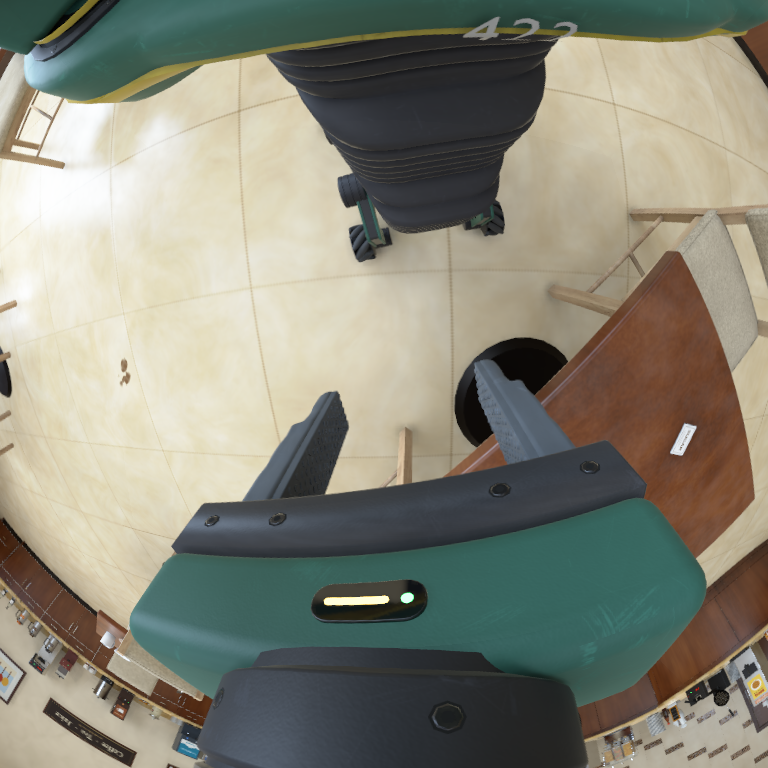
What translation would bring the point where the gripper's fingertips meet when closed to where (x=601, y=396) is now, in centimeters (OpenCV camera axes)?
(29.1, 1.1, 21.8)

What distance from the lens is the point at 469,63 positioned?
0.227 metres

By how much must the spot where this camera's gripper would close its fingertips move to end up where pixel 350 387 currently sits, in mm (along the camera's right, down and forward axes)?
(-137, 6, 1046)

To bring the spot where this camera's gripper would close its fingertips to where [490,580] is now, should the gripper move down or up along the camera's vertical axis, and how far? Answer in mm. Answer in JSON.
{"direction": "down", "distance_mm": 23}

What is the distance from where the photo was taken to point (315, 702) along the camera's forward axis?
0.080 ft

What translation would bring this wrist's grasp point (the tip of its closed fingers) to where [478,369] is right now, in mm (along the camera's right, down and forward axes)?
(33, -14, -21)

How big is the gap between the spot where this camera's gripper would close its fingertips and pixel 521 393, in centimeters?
7.2

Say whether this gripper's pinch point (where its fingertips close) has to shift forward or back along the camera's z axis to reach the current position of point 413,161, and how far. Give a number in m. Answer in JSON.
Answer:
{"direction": "forward", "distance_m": 0.177}

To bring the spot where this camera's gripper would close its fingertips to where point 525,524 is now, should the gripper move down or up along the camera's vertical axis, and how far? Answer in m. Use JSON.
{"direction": "down", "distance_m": 0.019}

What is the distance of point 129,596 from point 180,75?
163.50 inches

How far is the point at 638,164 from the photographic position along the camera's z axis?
0.815 metres

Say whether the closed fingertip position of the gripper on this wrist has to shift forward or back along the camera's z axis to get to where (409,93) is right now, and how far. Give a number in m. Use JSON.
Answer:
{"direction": "forward", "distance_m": 0.084}

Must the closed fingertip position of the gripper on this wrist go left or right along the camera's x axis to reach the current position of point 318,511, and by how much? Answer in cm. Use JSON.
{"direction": "left", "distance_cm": 2.9}

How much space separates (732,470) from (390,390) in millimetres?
1100

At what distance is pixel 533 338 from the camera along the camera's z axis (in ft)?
3.642

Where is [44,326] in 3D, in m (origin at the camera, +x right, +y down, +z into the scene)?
(-2.011, -0.341, 1.237)

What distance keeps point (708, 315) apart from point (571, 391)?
284mm

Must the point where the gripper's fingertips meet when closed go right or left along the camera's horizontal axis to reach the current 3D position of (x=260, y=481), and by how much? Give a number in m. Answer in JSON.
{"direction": "left", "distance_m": 0.058}

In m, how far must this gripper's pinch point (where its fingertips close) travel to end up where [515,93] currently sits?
0.371

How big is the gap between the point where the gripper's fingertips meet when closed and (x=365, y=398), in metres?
1.062
